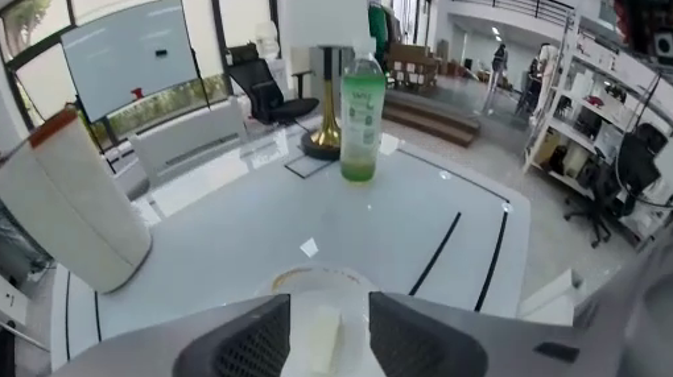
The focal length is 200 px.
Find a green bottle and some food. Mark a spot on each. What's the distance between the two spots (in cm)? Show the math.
Green bottle: pixel (360, 120), depth ≈ 28.3 cm
Food: pixel (322, 338), depth ≈ 17.0 cm
Gap across the image ≈ 25.8 cm
Depth gap = 28.3 - 17.0 = 11.3 cm
Distance = √(gap across the image² + depth gap²) = √(25.8² + 11.3²) = 28.2 cm
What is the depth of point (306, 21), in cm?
24.4
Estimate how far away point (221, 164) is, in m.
0.426
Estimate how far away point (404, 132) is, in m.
2.494
